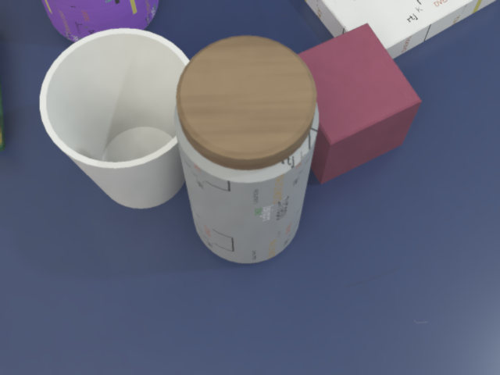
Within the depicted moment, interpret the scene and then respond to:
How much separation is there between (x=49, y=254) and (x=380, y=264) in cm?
19.1

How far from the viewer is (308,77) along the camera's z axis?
29.5 centimetres

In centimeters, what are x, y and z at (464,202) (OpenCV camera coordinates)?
(12.8, 0.9, 43.0)

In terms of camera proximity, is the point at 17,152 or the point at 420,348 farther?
the point at 17,152

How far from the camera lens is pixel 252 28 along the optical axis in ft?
1.562

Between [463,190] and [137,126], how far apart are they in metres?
0.201

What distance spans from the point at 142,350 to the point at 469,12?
299mm

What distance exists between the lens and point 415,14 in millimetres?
456

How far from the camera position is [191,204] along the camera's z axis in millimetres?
374

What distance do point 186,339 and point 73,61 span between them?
0.529 ft

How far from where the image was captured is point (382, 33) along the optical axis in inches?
17.73

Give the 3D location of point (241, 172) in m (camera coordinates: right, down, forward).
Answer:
(-0.003, -0.006, 0.297)

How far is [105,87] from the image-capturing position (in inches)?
15.91

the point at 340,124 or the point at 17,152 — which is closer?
the point at 340,124

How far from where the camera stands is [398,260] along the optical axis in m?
0.417

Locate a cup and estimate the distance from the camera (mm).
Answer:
[119,113], 427 mm

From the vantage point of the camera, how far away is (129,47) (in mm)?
381

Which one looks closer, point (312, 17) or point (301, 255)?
point (301, 255)
